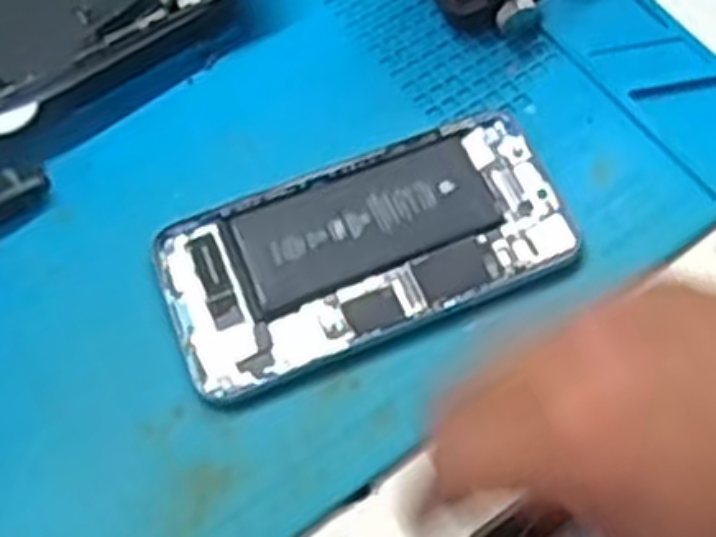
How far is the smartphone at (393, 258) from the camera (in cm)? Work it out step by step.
Edge pixels: (173, 329), (549, 179)
Real size parallel to the image plane ≈ 15.1 cm
Size in pixels = √((549 − 173)² + (329 − 179)²) = 405 px
Focal length ≈ 1130 px
Distance from the camera = focal length × real size / size in pixels = 1130 × 15.1 / 405 = 42.1 cm
